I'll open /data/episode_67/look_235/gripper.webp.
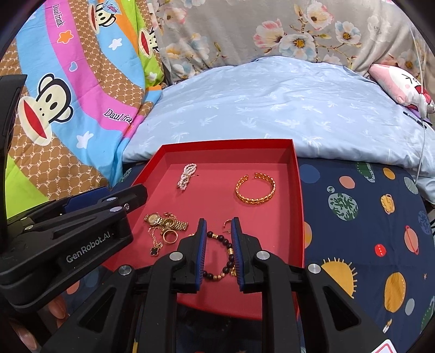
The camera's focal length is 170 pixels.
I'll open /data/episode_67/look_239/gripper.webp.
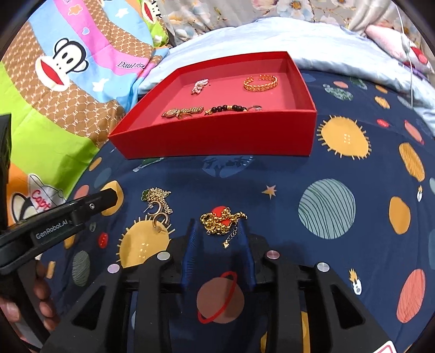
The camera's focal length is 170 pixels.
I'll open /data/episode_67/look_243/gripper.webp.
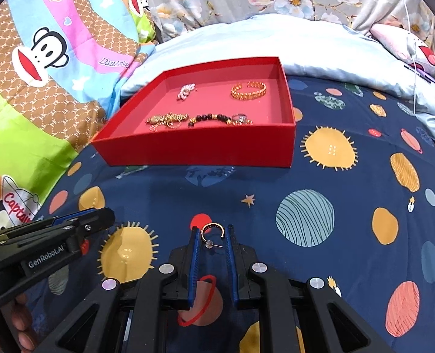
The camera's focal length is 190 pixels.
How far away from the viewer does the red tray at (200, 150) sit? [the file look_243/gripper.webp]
17.9 cm.

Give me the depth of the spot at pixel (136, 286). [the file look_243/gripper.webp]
6.6 cm.

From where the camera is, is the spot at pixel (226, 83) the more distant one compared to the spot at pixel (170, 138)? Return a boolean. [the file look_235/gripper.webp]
True

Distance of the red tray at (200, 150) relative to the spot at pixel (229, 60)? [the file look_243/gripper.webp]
23.8 cm.

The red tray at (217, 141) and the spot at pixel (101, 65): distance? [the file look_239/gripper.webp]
57.2 cm.

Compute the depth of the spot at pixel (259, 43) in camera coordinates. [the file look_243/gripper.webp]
42.9 cm.

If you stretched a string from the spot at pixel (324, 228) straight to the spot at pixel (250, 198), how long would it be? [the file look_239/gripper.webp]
6.4 cm.

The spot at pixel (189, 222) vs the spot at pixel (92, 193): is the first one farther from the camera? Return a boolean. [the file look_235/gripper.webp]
True

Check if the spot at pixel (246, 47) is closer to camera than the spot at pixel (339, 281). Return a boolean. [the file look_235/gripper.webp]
False

